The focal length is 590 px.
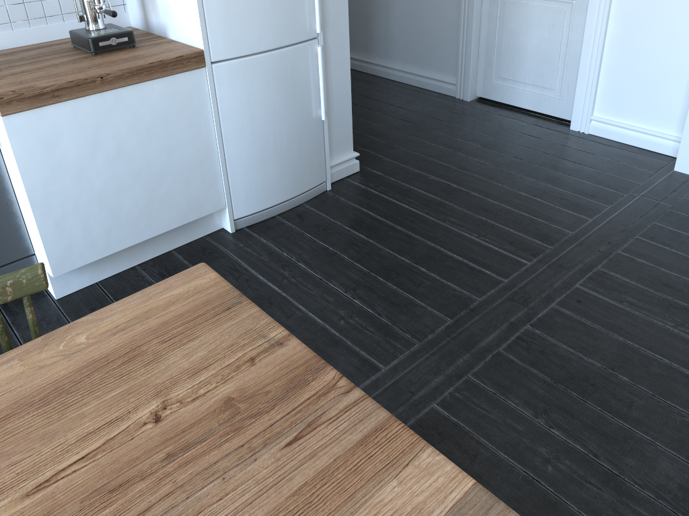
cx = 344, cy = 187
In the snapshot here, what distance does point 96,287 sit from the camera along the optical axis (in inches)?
97.3

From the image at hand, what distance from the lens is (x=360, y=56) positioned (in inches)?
199

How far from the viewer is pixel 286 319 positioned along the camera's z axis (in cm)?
224

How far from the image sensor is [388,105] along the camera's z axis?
4.31 meters

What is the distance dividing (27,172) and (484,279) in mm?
1776

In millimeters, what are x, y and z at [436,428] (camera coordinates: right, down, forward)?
(275, 721, 1772)

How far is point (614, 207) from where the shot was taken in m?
2.88

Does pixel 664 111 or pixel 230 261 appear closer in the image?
pixel 230 261

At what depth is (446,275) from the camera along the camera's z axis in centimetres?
245

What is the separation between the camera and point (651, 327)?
2.12 meters

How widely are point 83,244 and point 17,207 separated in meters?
0.28

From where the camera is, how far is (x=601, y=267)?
2.46m

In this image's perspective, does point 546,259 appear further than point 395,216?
No

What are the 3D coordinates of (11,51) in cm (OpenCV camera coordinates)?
(-141, -58, 250)

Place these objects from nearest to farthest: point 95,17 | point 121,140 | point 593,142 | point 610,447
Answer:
point 610,447 → point 121,140 → point 95,17 → point 593,142

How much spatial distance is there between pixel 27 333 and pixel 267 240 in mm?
1028

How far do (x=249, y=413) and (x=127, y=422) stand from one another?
0.19 metres

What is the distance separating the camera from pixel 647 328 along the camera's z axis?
212 centimetres

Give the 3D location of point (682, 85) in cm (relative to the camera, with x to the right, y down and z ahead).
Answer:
(184, -55, 322)

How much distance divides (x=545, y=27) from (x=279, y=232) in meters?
2.22

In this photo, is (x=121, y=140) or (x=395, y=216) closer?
(x=121, y=140)

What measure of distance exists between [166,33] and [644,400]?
231cm

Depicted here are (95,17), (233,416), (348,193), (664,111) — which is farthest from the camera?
(664,111)
